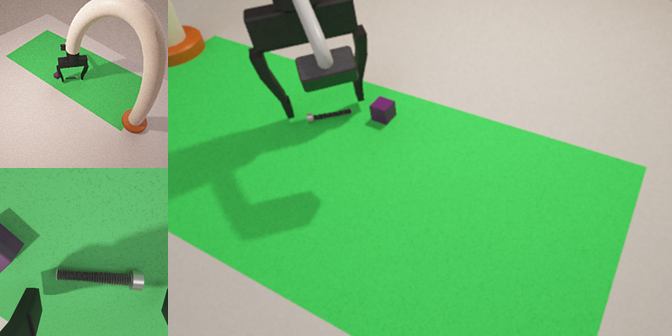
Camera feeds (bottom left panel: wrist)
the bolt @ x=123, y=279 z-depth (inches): 4.6
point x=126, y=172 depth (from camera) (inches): 3.8
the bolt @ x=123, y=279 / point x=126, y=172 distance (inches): 2.4
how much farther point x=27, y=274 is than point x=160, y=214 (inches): 0.8
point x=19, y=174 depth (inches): 3.8
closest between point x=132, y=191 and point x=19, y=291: point x=132, y=191
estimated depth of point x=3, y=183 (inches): 3.9
